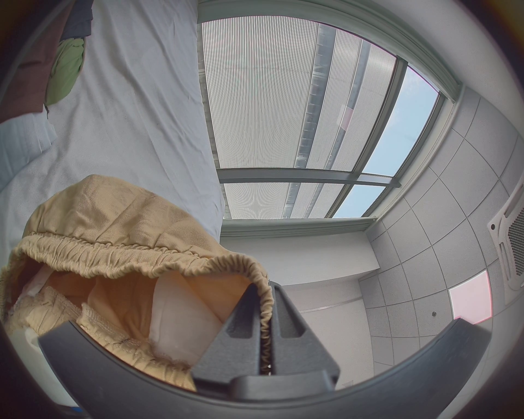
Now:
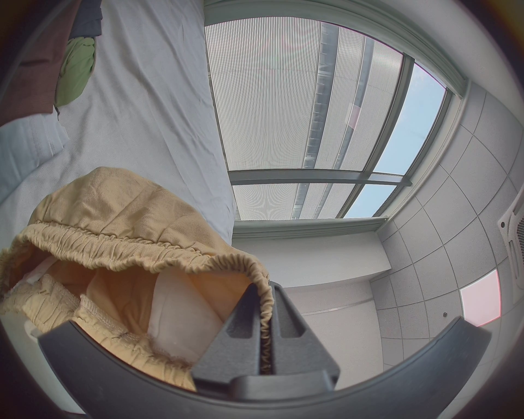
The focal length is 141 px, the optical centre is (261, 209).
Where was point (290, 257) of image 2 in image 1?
[279, 256]
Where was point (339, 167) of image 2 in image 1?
[330, 167]
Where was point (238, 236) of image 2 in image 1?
[226, 234]
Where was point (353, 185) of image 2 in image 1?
[342, 185]
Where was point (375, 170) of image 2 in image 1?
[364, 171]
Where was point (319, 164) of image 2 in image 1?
[310, 164]
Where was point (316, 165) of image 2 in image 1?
[307, 165]
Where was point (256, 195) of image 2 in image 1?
[245, 194]
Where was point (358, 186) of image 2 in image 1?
[347, 186]
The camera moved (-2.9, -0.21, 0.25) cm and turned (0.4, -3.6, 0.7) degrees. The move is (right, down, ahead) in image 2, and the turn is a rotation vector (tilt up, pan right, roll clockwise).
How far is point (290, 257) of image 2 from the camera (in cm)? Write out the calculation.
Same point in image 1: (279, 256)
Lens distortion: small
Without the rotation = (279, 256) rotated by (-0.4, 3.6, -0.7) degrees = (289, 257)
Disparity in x = 289 − 290 = -1 px, too small to triangulate
Estimated depth ≈ 209.8 cm
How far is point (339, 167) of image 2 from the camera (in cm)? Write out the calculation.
Same point in image 1: (330, 167)
Lens distortion: too large to triangulate
Estimated depth ≈ 150.8 cm
